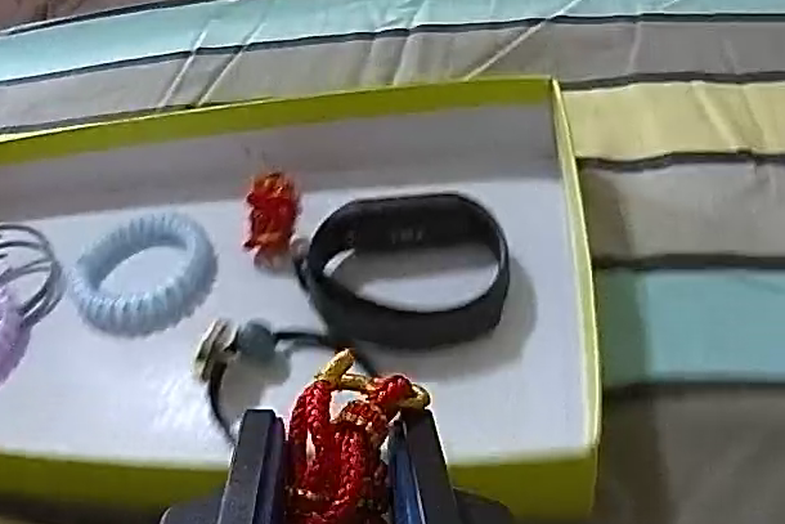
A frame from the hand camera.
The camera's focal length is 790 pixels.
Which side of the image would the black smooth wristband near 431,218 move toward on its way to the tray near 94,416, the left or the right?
left
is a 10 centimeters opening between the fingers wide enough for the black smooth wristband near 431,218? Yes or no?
yes
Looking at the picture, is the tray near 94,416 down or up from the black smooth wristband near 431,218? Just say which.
down
